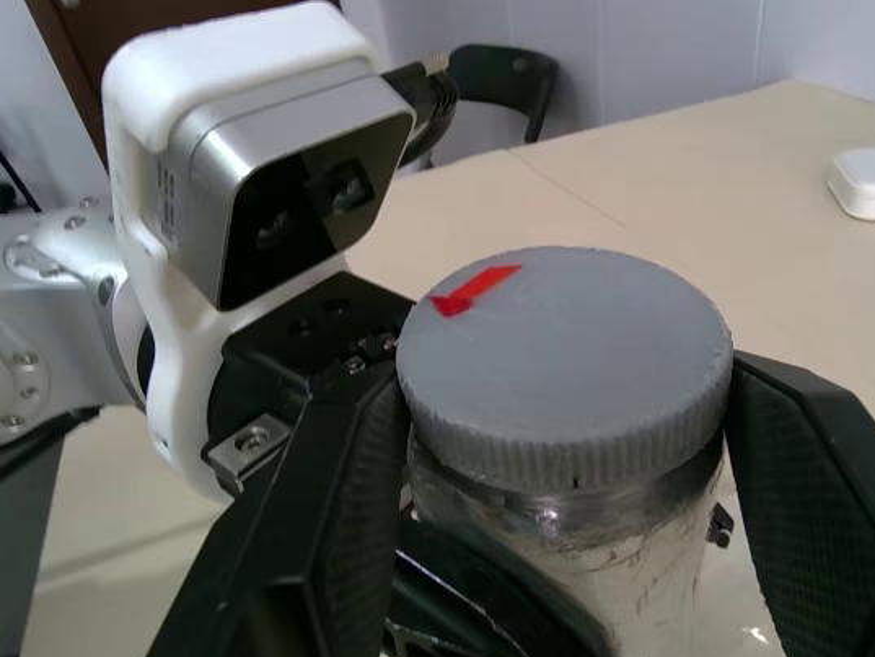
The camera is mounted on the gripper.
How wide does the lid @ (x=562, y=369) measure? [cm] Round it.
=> 5 centimeters.
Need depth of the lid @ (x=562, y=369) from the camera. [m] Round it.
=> 0.09 meters.
